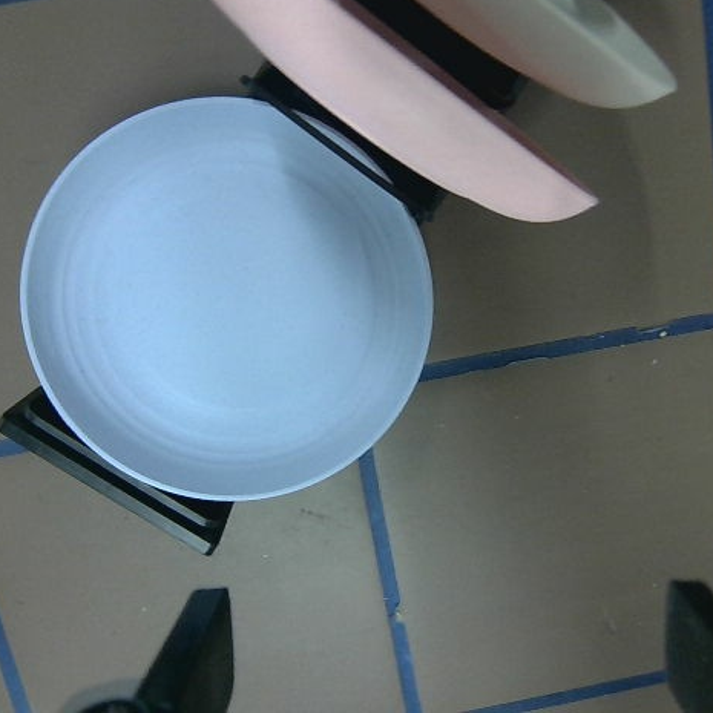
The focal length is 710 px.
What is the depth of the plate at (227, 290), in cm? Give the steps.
Physical span ~ 20.2 cm
Edges: (56, 183), (384, 430)
Apparent span = sqrt((384 - 56)**2 + (430 - 183)**2) = 411 px
Depth = focal length * physical span / apparent span = 710 * 20.2 / 411 = 34.9 cm
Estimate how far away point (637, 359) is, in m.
0.439
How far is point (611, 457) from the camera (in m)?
0.450
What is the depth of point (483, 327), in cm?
42.7
